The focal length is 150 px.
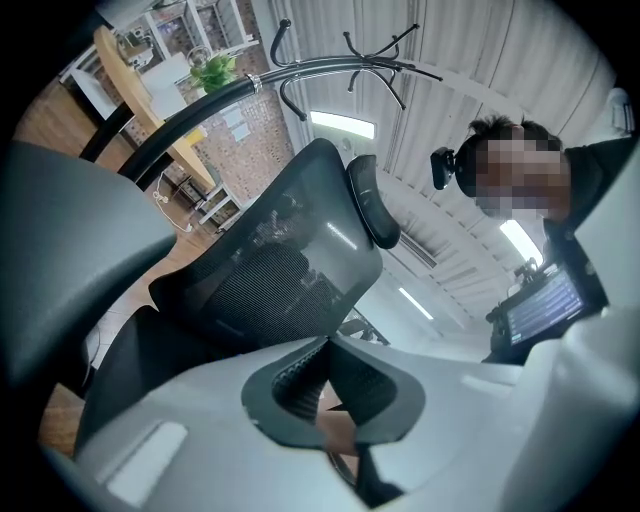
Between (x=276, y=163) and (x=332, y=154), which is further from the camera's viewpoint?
(x=276, y=163)

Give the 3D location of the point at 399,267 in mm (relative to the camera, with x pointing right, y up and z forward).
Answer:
(1722, -220, 3210)

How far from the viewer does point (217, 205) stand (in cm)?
211.0

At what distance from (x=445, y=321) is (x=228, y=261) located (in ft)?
14.355

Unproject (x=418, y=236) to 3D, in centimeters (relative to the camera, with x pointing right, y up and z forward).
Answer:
(176.7, 39.8, 253.1)

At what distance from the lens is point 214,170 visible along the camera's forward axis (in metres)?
1.867

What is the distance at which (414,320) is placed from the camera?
3.566 metres

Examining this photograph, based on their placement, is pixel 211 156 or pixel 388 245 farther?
pixel 211 156

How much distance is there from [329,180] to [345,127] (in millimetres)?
1836

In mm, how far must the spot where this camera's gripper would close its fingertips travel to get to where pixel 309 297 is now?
275

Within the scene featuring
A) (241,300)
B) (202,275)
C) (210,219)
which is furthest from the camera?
(210,219)

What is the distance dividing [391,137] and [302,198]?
2.247m

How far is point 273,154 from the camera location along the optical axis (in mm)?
2505

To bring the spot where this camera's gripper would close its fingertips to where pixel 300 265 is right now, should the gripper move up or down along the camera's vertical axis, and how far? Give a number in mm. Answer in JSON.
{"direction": "up", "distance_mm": 36}

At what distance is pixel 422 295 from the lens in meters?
3.153

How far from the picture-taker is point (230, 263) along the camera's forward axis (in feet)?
0.779

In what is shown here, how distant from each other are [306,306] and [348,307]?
17.9 centimetres

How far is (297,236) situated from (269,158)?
3.034 metres

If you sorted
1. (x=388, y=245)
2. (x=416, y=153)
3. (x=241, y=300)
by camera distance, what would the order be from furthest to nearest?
(x=416, y=153) > (x=388, y=245) > (x=241, y=300)

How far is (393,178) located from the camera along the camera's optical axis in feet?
6.929

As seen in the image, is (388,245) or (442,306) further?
(442,306)

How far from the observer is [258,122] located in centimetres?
190.6

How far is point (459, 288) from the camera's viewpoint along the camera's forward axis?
7.751 ft

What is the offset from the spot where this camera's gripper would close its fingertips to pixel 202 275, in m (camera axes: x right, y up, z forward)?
(-0.209, 0.024, 0.101)

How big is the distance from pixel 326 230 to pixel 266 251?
0.536 ft

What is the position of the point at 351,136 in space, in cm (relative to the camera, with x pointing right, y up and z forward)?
(36.4, 159.0, 164.5)

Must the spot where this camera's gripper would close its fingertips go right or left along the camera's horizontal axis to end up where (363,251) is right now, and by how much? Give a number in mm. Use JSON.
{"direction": "right", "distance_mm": 127}
